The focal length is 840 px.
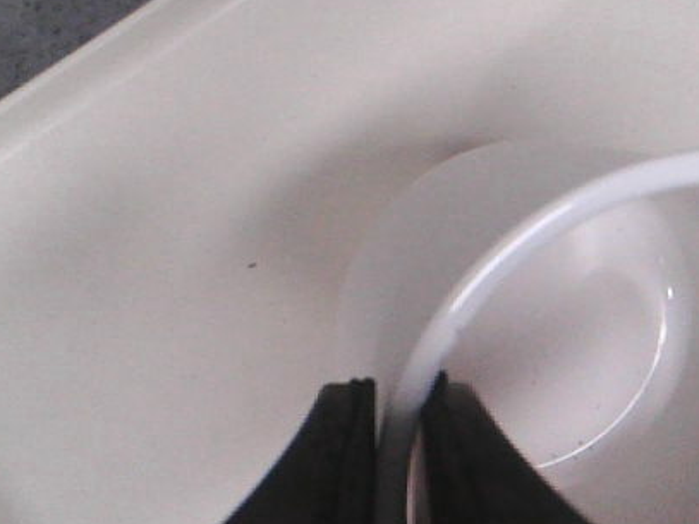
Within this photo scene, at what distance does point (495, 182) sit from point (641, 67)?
8.4 cm

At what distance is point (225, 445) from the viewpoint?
22.2cm

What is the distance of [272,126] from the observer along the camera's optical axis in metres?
0.228

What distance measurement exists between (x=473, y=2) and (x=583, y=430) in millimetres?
119

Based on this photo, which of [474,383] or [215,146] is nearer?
[474,383]

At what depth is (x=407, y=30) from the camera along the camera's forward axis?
0.231 m

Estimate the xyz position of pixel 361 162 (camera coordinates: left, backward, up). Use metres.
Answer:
(-0.003, -0.228, 0.027)

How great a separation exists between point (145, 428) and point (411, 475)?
129 millimetres

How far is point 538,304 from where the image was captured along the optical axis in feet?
0.629

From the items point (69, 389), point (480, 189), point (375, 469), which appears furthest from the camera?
point (69, 389)

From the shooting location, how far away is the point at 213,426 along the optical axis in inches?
8.77

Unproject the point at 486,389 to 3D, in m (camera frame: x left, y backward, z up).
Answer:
(-0.032, -0.196, -0.030)

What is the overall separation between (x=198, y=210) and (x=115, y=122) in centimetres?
3.1

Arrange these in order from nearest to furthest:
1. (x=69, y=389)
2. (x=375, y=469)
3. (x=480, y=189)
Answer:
(x=375, y=469), (x=480, y=189), (x=69, y=389)

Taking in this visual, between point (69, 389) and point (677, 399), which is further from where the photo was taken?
point (69, 389)

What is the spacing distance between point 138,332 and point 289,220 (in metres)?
0.049

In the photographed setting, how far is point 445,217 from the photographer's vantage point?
17.7 centimetres

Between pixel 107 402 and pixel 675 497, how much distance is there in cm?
13.9

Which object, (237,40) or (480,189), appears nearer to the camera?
(480,189)

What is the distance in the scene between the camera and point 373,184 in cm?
22.8

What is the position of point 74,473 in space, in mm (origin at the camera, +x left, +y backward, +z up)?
(69, -220, -53)

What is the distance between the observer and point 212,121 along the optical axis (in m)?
0.227

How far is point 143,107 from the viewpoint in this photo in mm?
226
